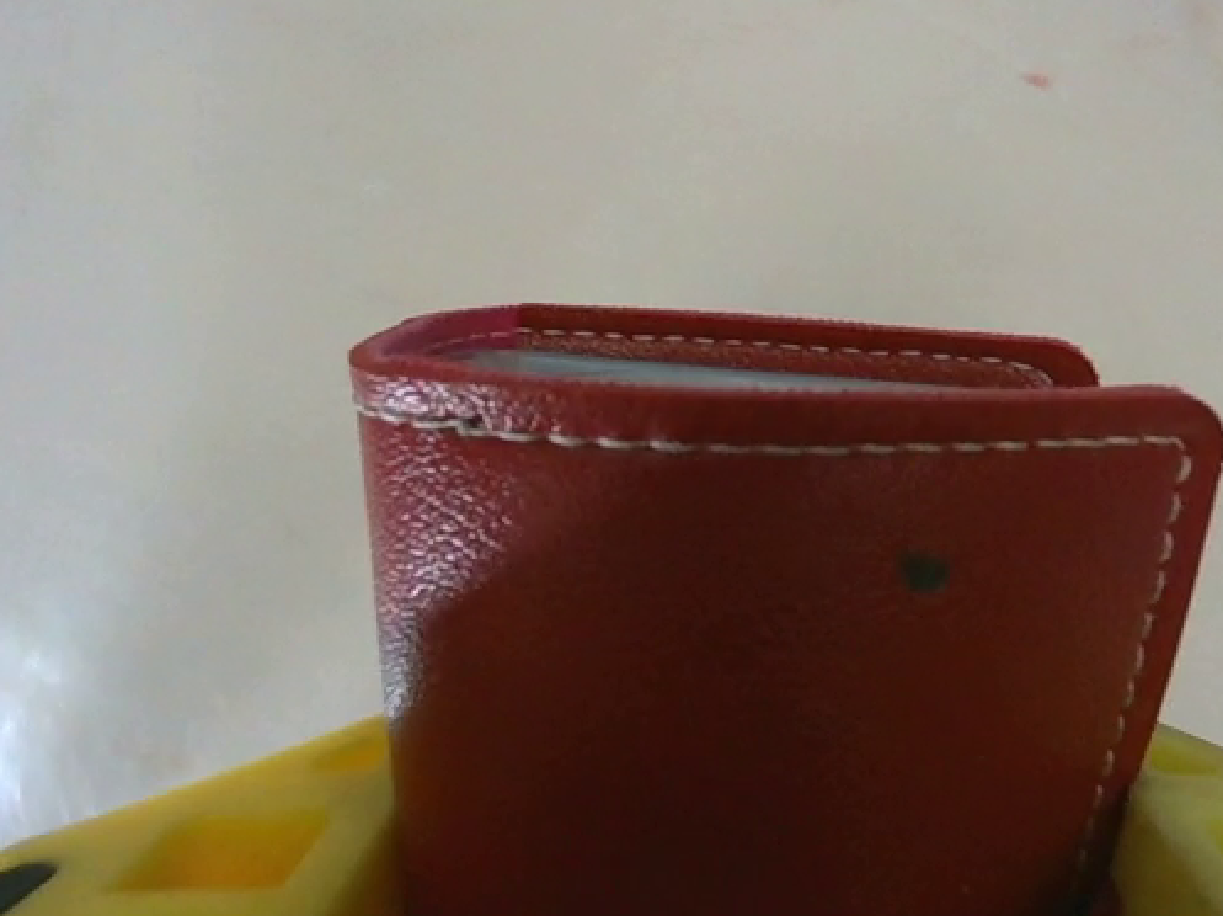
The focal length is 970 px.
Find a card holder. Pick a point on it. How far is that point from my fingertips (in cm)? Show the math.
Where the fingertips would meet: pixel (767, 767), depth ≈ 9.4 cm
Card holder: pixel (786, 668), depth ≈ 6.5 cm
Ahead = object depth − fingertip depth = 6.5 − 9.4 = -2.9 cm
Right of the fingertips ≈ 0.1 cm
Down from the fingertips ≈ -1.7 cm
Distance = √(ahead² + right² + down²) = √((-2.9)² + 0.1² + (-1.7)²) = 3.4 cm
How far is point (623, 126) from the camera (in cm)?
13.8
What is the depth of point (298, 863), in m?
0.07
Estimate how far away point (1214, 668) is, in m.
0.14
